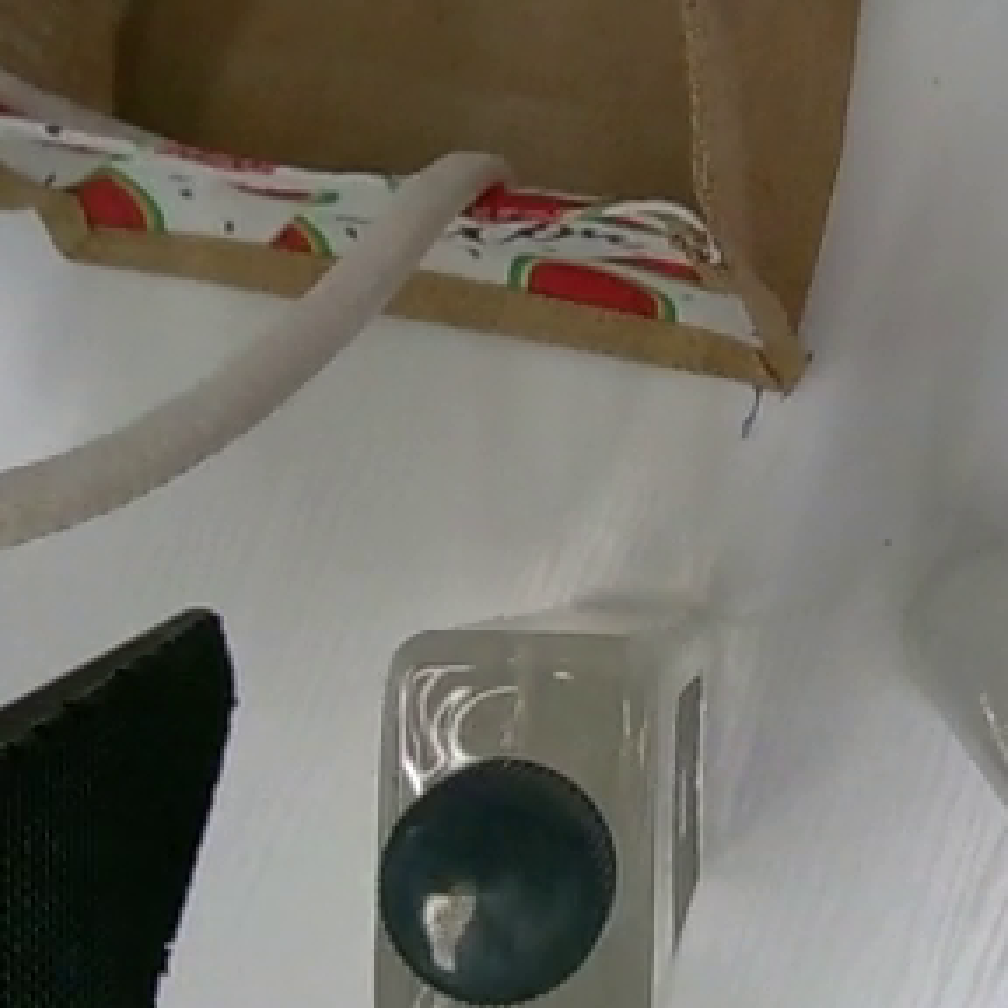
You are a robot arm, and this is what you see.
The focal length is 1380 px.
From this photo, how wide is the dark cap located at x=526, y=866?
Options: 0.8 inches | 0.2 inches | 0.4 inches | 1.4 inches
1.4 inches
